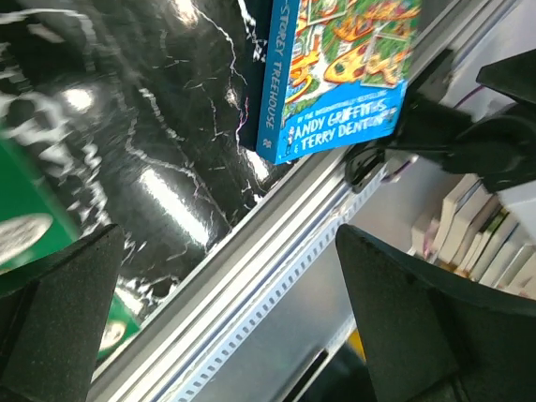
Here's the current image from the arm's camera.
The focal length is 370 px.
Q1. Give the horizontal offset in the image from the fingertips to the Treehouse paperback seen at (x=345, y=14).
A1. 2.8 inches to the right, more or less.

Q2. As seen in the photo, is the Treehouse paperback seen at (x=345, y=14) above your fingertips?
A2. Yes.

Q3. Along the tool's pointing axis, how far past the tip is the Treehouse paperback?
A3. 6.2 inches ahead.

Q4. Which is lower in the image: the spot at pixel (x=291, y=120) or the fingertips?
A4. The fingertips are lower in the image.

